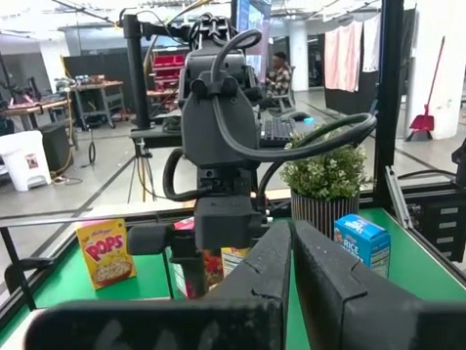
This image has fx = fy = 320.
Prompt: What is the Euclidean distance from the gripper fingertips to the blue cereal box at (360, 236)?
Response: 0.35 m

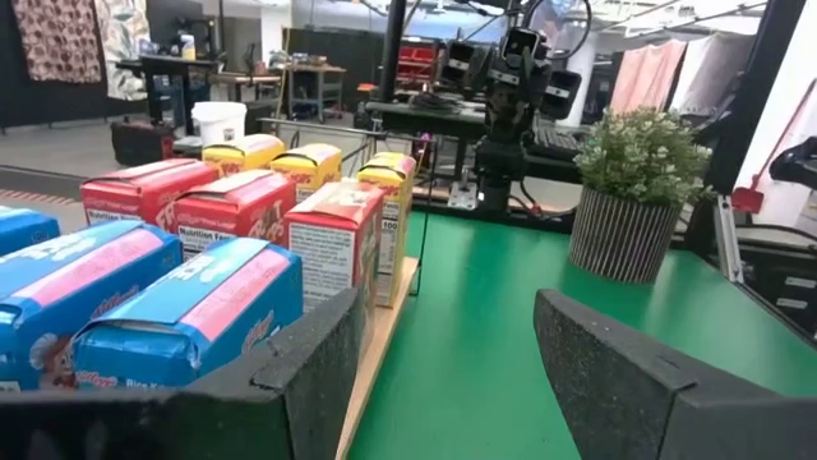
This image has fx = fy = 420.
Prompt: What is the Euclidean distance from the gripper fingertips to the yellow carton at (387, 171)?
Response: 0.23 m

